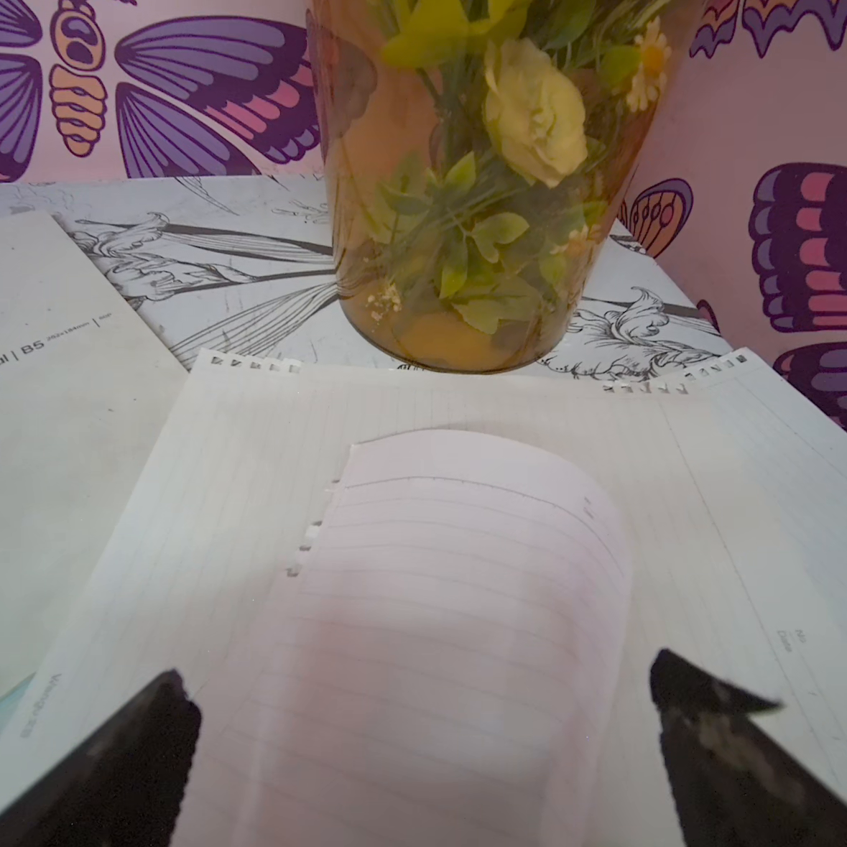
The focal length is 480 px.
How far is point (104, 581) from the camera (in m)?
0.175
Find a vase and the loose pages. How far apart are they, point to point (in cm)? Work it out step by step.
Vase: pixel (464, 223), depth ≈ 20.3 cm
Loose pages: pixel (790, 523), depth ≈ 21.6 cm
Gap across the image ≈ 18.9 cm
Depth gap = 21.6 - 20.3 = 1.3 cm
Total distance = √(gap across the image² + depth gap²) = √(18.9² + 1.3²) = 18.9 cm
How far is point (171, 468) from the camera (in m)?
0.207
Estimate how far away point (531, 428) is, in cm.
23.8
